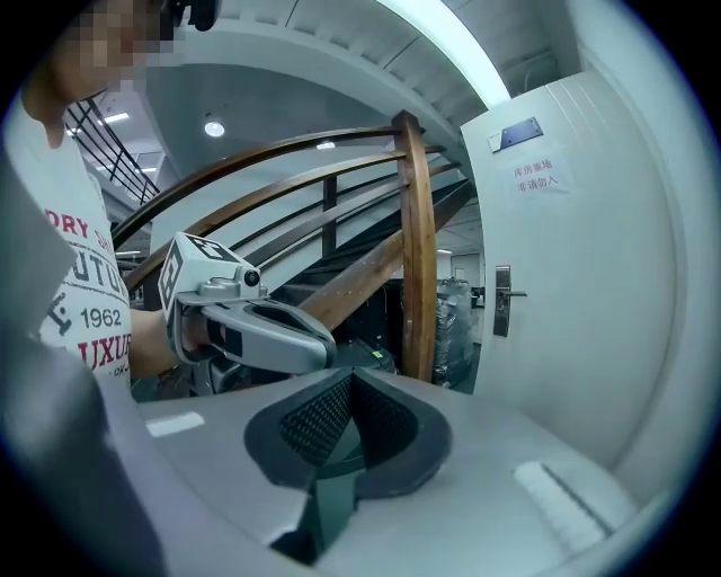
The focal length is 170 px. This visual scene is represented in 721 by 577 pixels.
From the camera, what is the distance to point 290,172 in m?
1.97

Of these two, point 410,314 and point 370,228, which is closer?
point 410,314

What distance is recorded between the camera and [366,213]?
2.59 meters

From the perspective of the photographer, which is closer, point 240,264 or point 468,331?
point 240,264

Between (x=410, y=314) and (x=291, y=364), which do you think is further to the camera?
(x=410, y=314)

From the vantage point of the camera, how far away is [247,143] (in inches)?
64.67

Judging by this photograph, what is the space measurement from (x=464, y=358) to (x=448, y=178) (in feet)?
10.44

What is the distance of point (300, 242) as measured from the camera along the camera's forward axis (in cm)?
210.3

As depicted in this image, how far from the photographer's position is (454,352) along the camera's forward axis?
1.46m

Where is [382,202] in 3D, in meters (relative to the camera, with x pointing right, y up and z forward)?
(0.391, 1.464, 2.756)

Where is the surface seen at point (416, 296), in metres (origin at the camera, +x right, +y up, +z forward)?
(0.342, -0.062, 1.002)

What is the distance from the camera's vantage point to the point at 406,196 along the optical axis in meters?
1.02

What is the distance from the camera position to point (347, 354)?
0.87 meters

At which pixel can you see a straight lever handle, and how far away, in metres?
[513, 294], 0.630 metres

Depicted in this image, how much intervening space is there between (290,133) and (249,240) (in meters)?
1.74

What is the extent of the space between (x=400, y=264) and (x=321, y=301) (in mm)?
567

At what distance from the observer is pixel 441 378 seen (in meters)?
1.42

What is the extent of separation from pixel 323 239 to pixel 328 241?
0.286 feet
